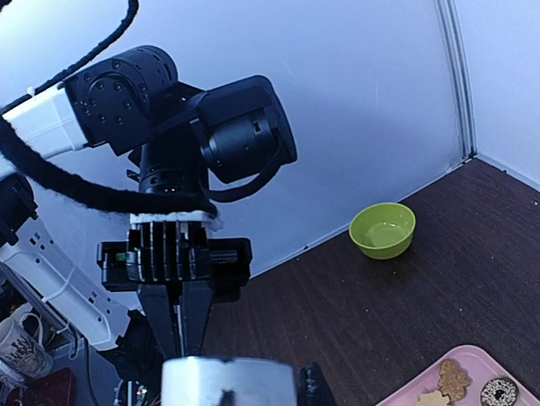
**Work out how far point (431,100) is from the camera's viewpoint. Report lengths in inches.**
approximately 24.8 inches

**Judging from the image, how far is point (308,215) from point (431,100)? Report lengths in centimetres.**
approximately 35.4 centimetres

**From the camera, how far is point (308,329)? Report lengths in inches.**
approximately 19.4 inches

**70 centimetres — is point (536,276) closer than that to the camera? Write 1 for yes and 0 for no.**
1

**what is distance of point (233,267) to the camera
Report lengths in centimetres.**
approximately 23.0 centimetres

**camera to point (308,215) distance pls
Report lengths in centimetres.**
approximately 67.8 centimetres

